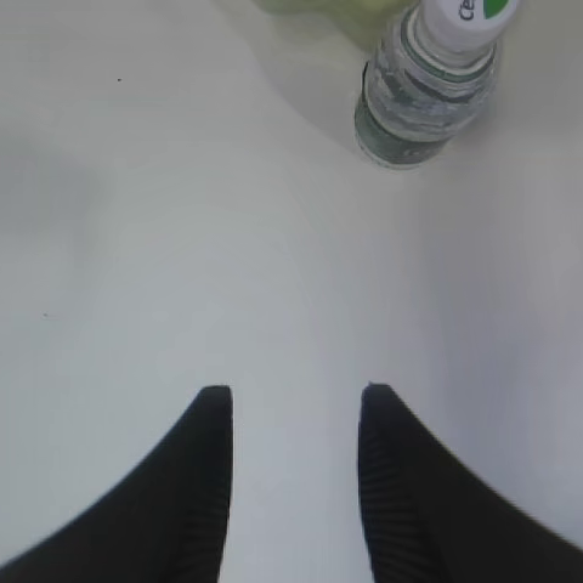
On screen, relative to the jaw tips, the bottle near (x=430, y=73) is higher.
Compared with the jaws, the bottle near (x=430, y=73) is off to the right.
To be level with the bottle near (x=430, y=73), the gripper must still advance 166 mm.
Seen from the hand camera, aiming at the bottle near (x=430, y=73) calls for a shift up.
